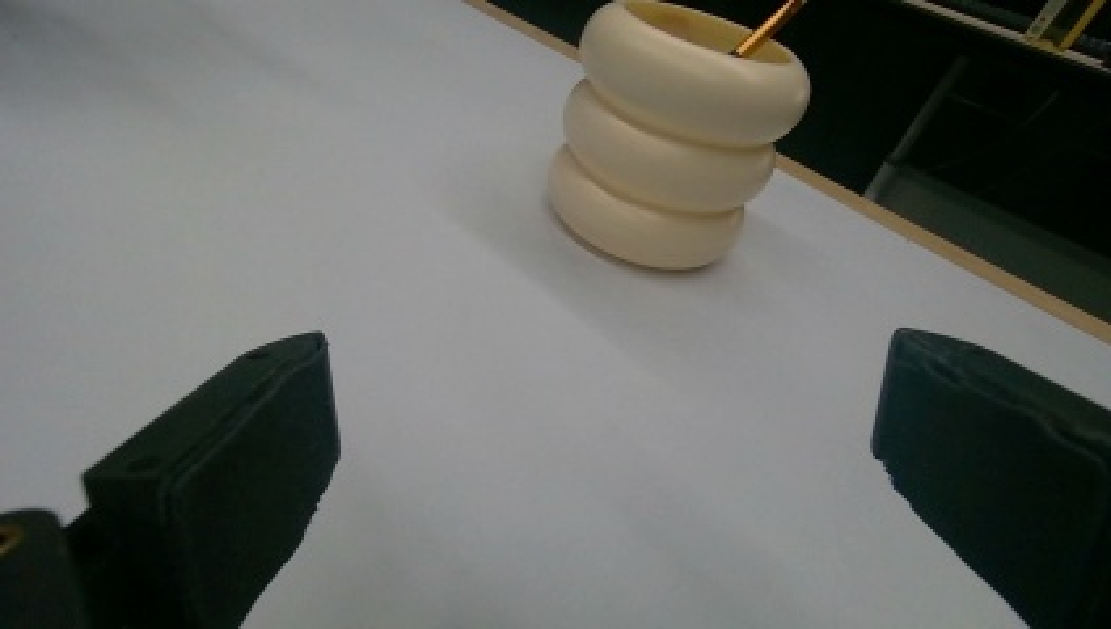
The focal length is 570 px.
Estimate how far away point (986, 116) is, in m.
1.390
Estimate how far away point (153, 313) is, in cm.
18.4
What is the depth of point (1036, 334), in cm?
32.6
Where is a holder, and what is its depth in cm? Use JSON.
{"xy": [679, 129], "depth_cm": 22.9}
